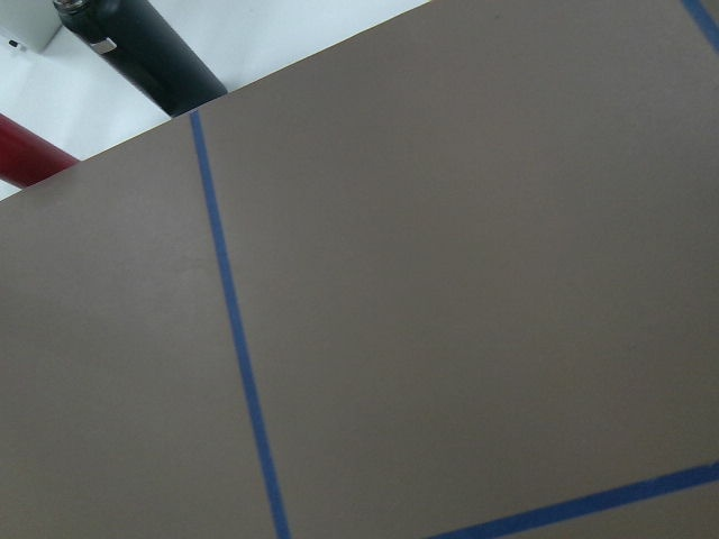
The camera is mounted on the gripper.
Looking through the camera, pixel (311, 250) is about 41 cm away.
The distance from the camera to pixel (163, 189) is 47 cm.
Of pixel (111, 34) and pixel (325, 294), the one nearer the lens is pixel (325, 294).
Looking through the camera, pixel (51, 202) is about 51 cm away.
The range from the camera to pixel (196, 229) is 45 cm.
